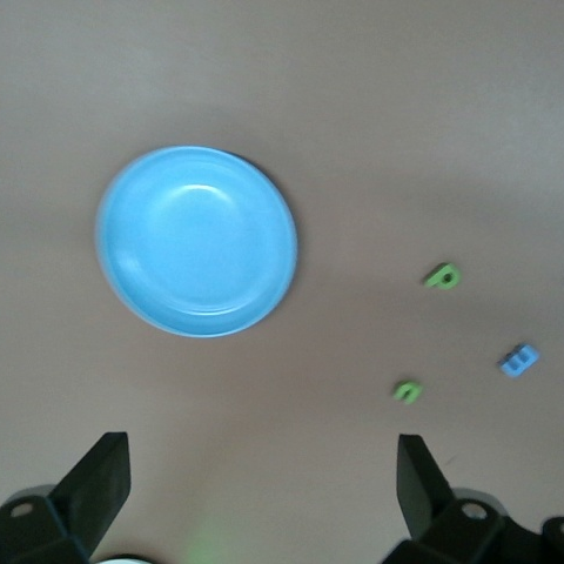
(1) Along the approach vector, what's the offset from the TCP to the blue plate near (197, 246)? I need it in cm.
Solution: 32.9 cm
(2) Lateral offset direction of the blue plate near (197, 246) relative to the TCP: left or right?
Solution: Left
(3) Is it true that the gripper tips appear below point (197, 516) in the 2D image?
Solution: No
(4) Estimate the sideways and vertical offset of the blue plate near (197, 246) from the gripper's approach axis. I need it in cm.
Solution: 9.0 cm to the left; 7.7 cm up
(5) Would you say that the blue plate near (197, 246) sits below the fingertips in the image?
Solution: No
